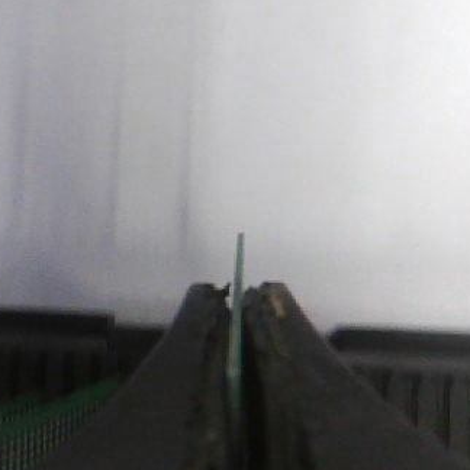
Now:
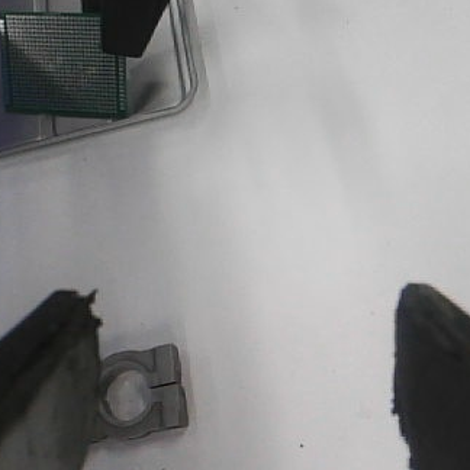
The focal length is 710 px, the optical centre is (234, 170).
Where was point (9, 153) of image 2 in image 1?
out of view
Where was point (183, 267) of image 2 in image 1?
out of view
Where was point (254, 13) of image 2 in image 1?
out of view
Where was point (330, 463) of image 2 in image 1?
out of view
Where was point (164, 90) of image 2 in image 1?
out of view
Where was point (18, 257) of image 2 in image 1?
out of view
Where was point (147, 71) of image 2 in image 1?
out of view
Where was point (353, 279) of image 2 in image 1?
out of view
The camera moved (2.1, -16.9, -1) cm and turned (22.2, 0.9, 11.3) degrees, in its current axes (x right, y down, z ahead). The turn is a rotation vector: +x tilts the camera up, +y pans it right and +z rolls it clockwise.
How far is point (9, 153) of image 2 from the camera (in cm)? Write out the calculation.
Match in image 1: out of view, so can't triangulate
Depth ≈ 42.0 cm
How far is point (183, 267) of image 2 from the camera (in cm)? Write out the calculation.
Match in image 1: out of view, so can't triangulate
Depth ≈ 37.5 cm
